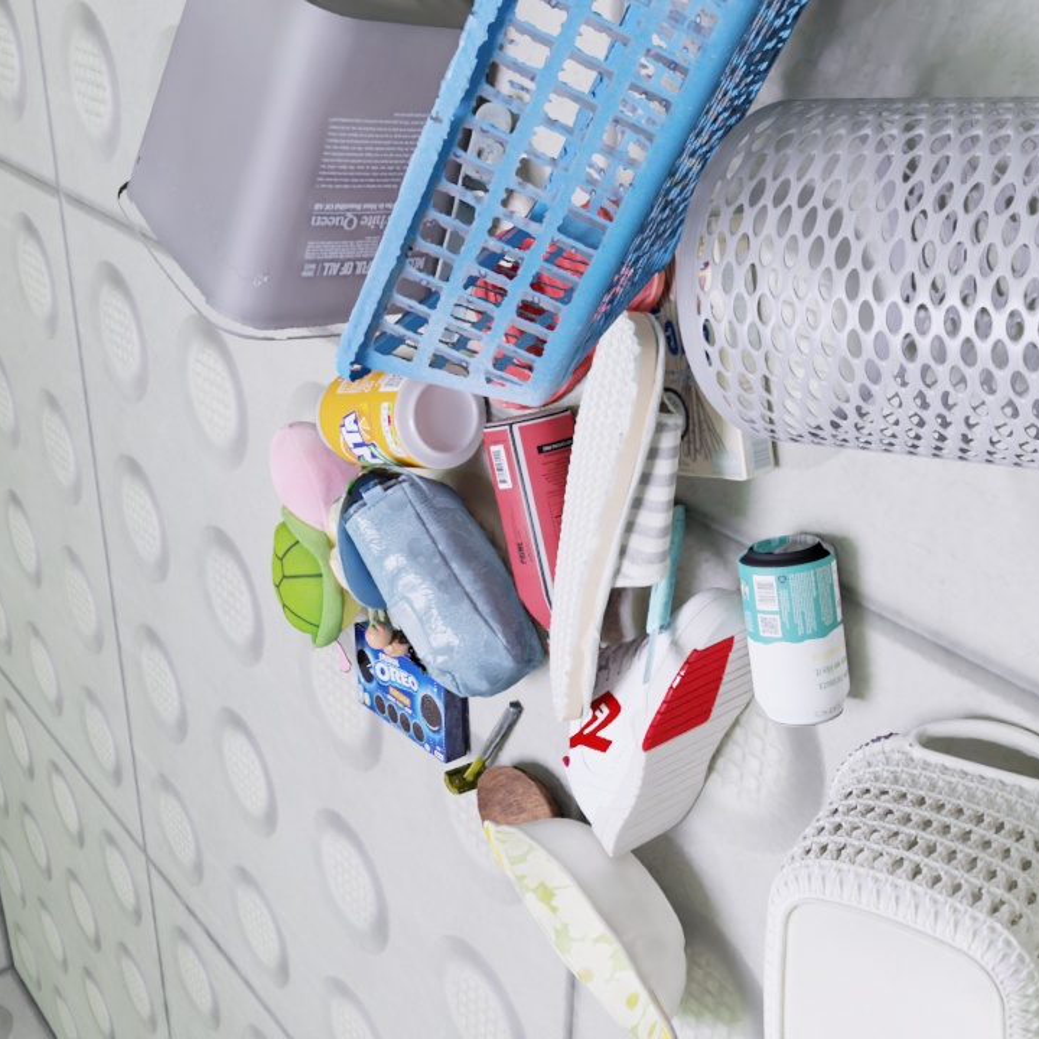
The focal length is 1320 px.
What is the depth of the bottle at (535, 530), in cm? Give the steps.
Edge pixels: (569, 406), (541, 629)
Actual size across the view ≈ 15.5 cm
Size in pixels = √((569 − 541)² + (629 − 406)²) = 225 px
Depth = focal length × actual size / size in pixels = 1320 × 15.5 / 225 = 90.9 cm
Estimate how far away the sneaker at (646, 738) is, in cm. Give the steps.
Edge pixels: (735, 592), (598, 841)
Actual size across the view ≈ 18.5 cm
Size in pixels = √((735 − 598)² + (841 − 592)²) = 284 px
Depth = focal length × actual size / size in pixels = 1320 × 18.5 / 284 = 86.0 cm
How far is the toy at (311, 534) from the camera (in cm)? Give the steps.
Edge pixels: (312, 422), (314, 646)
Actual size across the view ≈ 19.6 cm
Size in pixels = √((314 − 312)² + (646 − 422)²) = 224 px
Depth = focal length × actual size / size in pixels = 1320 × 19.6 / 224 = 115.5 cm
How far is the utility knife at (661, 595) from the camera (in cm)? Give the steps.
Edge pixels: (676, 504), (646, 684)
Actual size across the view ≈ 11.0 cm
Size in pixels = √((676 − 646)² + (684 − 504)²) = 182 px
Depth = focal length × actual size / size in pixels = 1320 × 11.0 / 182 = 79.8 cm
